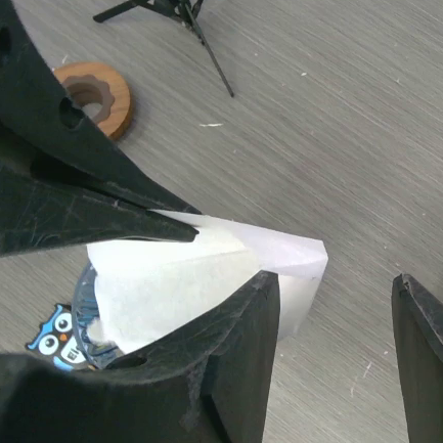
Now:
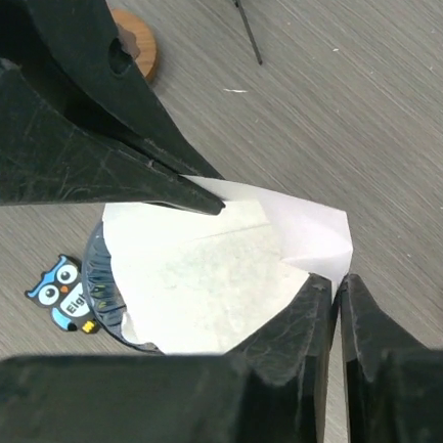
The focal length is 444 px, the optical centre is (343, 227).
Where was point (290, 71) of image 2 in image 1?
[261, 99]
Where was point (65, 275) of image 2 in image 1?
[63, 324]
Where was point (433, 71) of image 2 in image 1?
[400, 83]
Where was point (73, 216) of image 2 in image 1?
[65, 264]
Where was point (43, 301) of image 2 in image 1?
[43, 351]
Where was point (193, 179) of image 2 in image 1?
moved
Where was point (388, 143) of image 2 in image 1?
[364, 158]
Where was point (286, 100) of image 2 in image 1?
[261, 128]
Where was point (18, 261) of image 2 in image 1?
[16, 315]
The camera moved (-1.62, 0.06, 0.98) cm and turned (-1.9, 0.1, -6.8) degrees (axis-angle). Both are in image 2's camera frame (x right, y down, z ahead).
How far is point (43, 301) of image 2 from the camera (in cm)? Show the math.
In image 1: (43, 351)
Lens distortion: too large to triangulate
Estimated depth ≈ 39.5 cm
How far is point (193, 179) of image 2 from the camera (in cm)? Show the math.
In image 1: it moved, so can't triangulate
Estimated depth ≈ 14.9 cm
